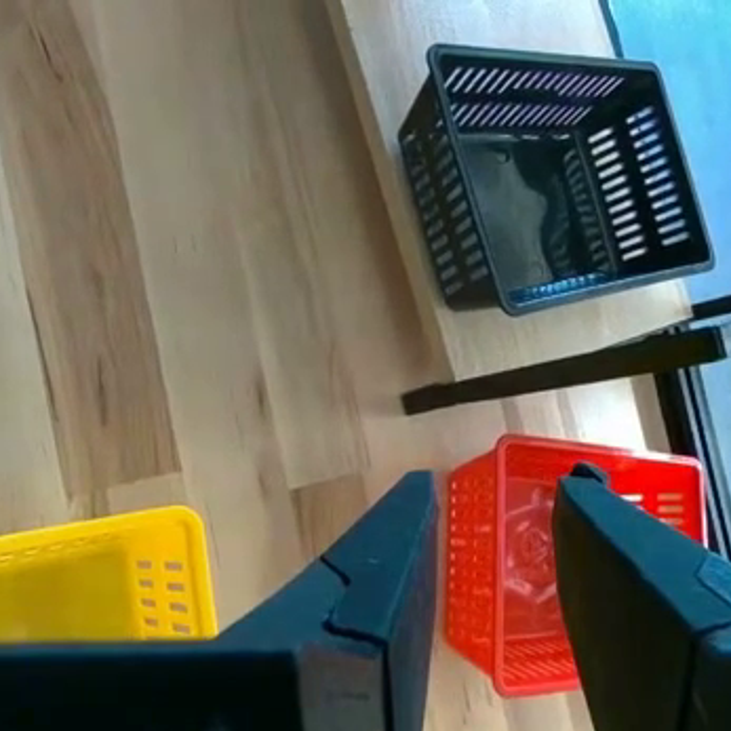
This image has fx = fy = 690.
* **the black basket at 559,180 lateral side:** right
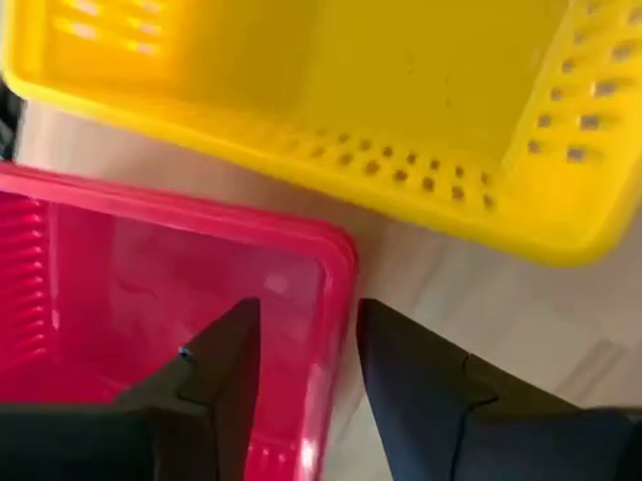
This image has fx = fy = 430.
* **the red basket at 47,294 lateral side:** left
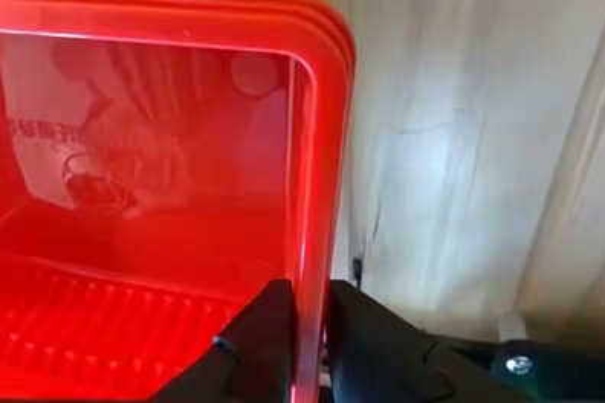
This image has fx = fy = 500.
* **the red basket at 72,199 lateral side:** left
